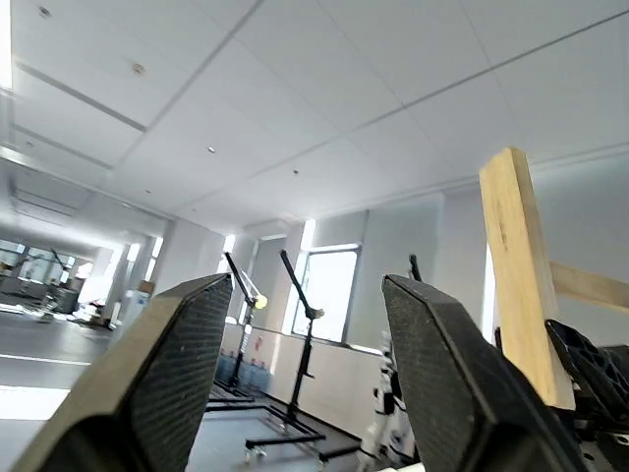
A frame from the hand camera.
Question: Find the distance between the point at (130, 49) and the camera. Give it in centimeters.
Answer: 207.1

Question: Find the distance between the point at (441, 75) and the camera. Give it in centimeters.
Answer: 177.6

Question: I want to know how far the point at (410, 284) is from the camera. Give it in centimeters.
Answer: 8.3

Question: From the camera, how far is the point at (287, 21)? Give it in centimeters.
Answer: 166.0

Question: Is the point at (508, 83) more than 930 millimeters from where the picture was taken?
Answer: Yes.

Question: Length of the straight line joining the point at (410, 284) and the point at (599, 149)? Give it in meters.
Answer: 2.824

